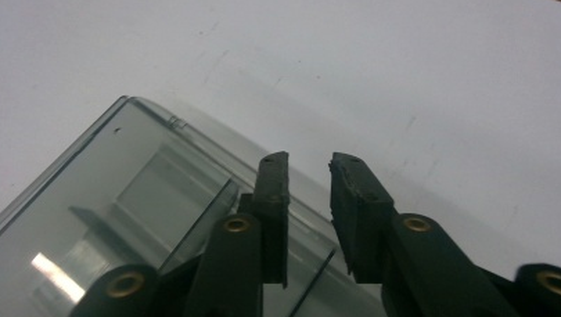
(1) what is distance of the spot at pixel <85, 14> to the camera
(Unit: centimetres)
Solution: 23.9 centimetres
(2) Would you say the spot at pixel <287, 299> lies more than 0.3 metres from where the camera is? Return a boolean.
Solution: False
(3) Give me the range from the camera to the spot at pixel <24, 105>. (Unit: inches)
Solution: 8.5 inches
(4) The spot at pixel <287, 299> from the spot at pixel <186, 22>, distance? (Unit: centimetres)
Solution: 20.0 centimetres
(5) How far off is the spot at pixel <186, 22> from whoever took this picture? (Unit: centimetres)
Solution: 22.3 centimetres
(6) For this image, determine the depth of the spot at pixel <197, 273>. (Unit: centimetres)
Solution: 5.7 centimetres
